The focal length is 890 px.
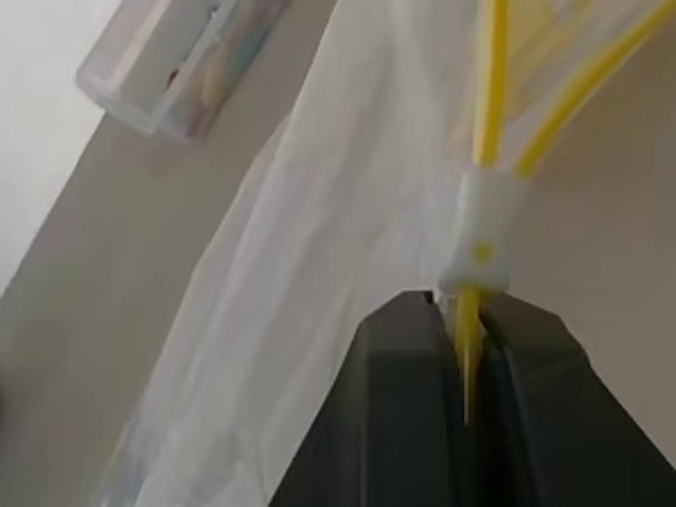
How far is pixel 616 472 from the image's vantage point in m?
0.066

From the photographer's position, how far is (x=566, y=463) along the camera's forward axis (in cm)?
6.7

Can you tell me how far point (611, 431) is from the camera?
2.74 inches

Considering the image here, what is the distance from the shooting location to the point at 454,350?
82 mm

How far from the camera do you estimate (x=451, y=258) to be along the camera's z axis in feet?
0.298

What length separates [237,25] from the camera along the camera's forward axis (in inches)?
16.21

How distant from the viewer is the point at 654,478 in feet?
0.218

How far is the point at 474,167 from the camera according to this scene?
9.3 cm
